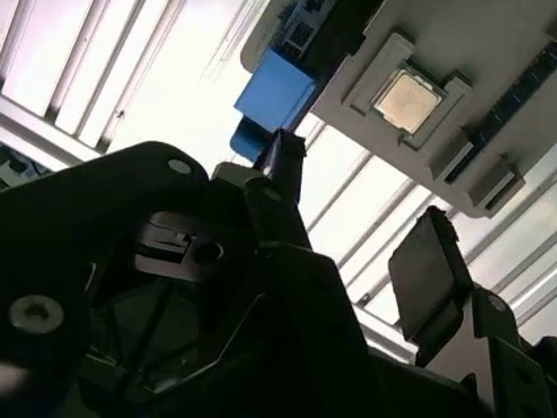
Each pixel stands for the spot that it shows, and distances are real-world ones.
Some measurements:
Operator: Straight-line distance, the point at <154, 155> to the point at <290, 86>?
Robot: about 9.2 cm
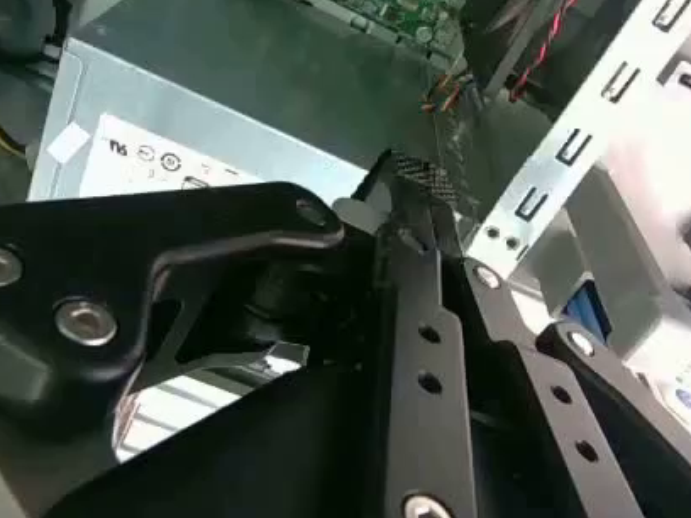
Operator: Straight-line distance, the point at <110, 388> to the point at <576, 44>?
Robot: about 16.4 cm
